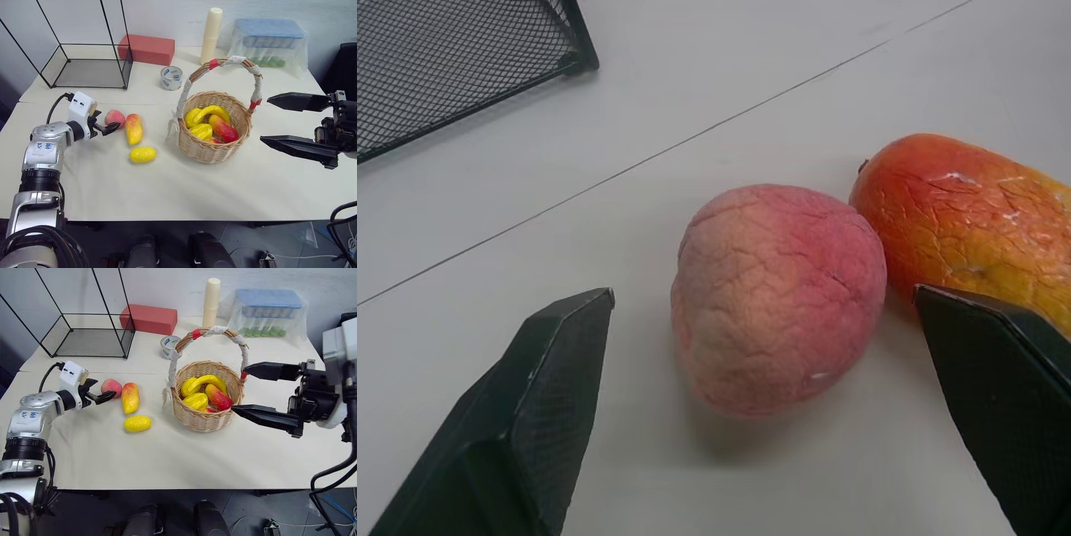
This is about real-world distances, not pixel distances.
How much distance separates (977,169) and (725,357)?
9.1 centimetres

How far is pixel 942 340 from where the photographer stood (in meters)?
0.088

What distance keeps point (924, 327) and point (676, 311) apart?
57 millimetres

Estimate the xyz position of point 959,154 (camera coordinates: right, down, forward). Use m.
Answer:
(0.072, -0.034, 0.128)

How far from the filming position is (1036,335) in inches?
2.68

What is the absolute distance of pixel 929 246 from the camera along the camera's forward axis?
12.1 centimetres

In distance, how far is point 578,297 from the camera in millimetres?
90

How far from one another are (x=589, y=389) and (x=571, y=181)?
132mm

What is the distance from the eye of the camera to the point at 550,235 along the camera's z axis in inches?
7.06

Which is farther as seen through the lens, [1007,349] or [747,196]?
[747,196]

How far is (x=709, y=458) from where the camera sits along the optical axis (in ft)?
0.395

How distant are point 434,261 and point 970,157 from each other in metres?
0.198

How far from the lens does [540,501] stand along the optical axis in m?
0.062

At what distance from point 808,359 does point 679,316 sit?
33 mm

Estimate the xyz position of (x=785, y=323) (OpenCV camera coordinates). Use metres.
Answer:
(0.015, 0.011, 0.091)

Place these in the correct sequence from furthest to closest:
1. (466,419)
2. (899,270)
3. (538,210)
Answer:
(538,210)
(899,270)
(466,419)

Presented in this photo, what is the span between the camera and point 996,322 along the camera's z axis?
0.239 ft

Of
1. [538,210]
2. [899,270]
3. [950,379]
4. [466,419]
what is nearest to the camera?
[466,419]

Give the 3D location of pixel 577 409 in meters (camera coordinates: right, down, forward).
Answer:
(-0.024, 0.024, 0.075)

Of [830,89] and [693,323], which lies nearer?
[693,323]

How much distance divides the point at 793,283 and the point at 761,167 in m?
0.108

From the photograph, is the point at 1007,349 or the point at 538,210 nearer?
the point at 1007,349

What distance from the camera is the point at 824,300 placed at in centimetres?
9.4
